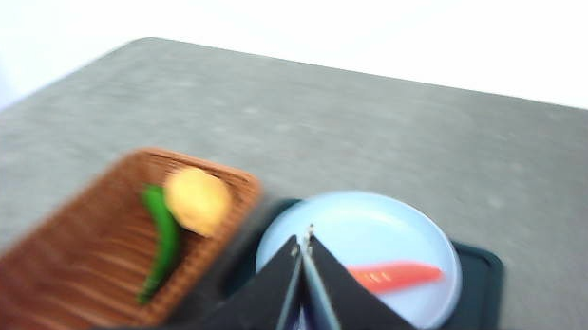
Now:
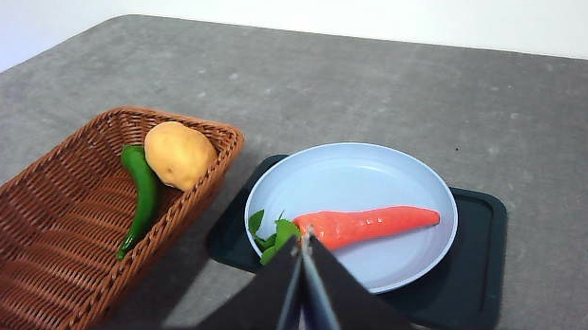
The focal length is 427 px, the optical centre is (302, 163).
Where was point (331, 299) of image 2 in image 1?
on the gripper
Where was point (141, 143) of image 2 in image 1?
[161, 184]
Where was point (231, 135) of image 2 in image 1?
[247, 182]
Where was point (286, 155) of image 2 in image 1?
[299, 200]
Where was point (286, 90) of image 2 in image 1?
[299, 128]
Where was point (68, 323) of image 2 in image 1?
out of view
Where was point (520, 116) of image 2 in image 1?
[522, 167]
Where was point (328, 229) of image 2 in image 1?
hidden
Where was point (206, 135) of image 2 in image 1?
[224, 181]
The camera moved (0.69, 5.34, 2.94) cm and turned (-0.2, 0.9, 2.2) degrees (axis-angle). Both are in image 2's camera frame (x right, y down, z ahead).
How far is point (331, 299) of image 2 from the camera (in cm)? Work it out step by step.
Match in image 1: it moves with the camera, so can't triangulate
Depth ~ 8.9 cm
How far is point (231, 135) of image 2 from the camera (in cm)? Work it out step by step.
Match in image 1: (247, 182)
Lens distortion: small
Without the rotation = (247, 182) rotated by (0.2, -0.9, -2.2) degrees = (241, 183)
Shift in y = 183 - 135 = 48 px
Pixels from centre = 183 - 163 = 20 px
Depth = (focal length * move down - pixels from centre * move ahead) / shift = (427 * 5.34 - 20 * 2.94) / 48 = (2280.18 - 58.8) / 48 = 2221.38 / 48 = 46.3 cm
